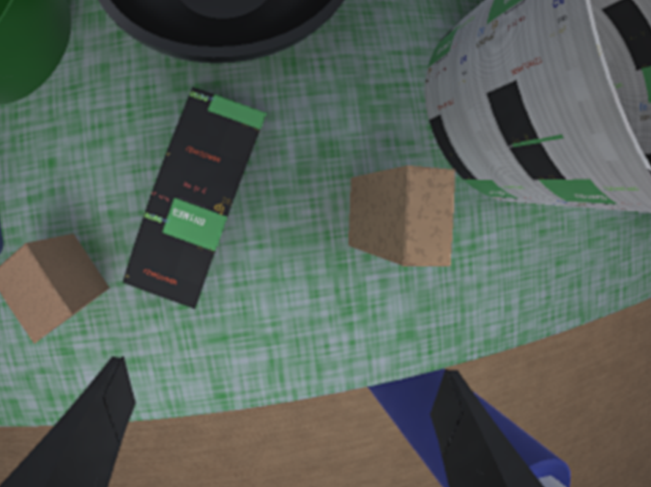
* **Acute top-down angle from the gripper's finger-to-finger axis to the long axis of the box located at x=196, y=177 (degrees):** 72
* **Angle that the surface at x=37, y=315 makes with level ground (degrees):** 0
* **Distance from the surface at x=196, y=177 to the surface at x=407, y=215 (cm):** 10
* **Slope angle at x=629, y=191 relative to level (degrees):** 89
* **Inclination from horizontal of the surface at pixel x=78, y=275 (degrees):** 90
